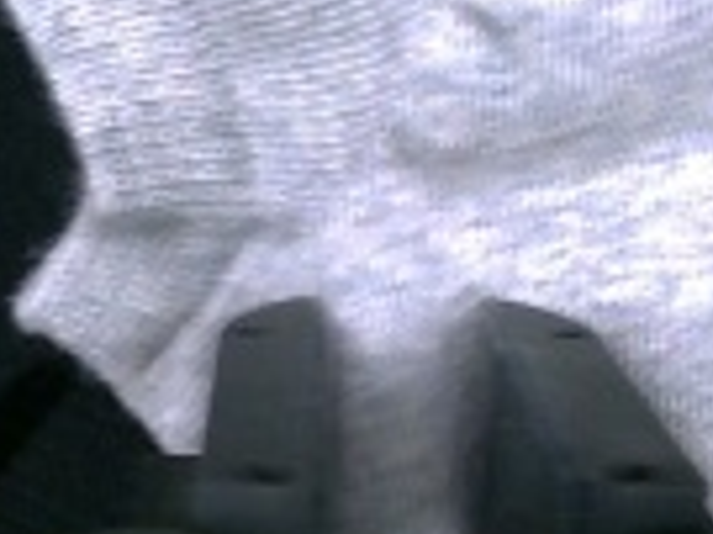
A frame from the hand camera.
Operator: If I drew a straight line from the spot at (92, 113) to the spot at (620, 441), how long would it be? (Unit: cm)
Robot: About 5 centimeters
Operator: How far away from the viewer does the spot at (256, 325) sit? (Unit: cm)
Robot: About 10 centimeters
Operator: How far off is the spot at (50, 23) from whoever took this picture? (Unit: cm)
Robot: About 9 centimeters
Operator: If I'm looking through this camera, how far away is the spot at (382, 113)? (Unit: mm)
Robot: About 88 millimeters
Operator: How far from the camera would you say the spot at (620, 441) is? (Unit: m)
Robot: About 0.08 meters
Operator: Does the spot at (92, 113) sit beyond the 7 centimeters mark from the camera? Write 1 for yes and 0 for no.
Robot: 1
